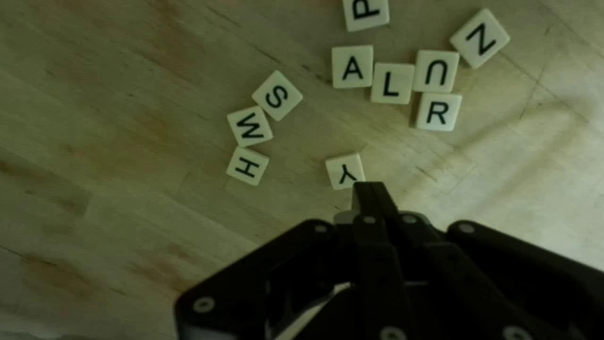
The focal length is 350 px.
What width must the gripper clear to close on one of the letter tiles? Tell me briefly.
My estimate is 1.9 cm.
